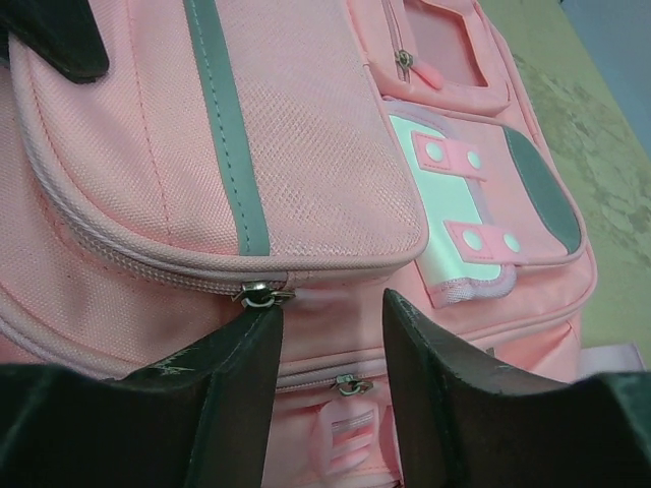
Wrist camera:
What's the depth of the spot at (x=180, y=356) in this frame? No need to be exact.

0.08 metres.

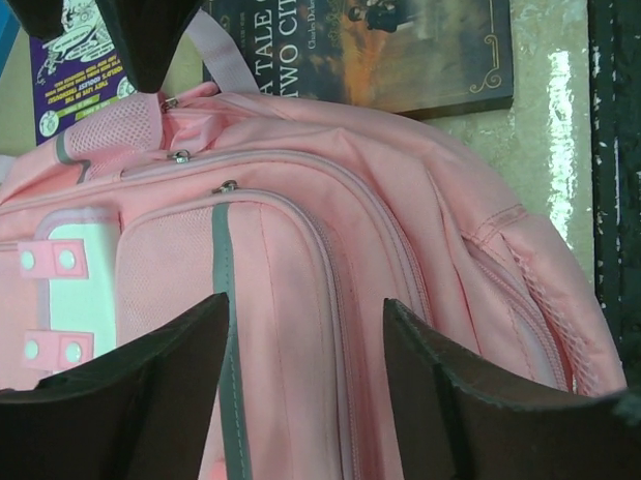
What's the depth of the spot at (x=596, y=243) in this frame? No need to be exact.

0.22 metres.

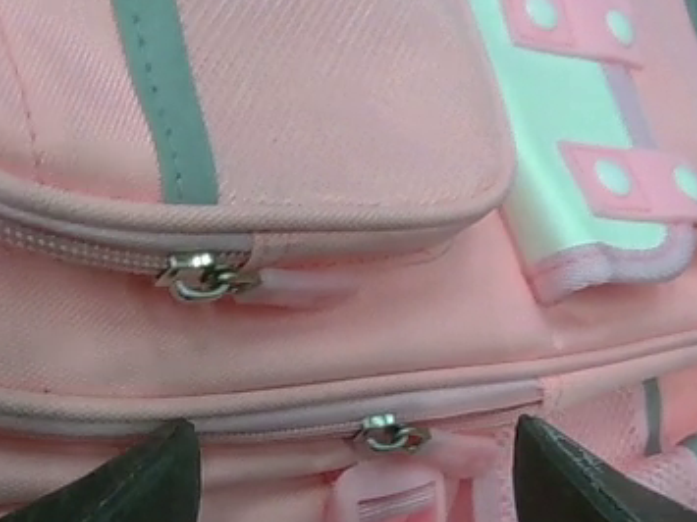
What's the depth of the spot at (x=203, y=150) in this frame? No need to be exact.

0.14 metres.

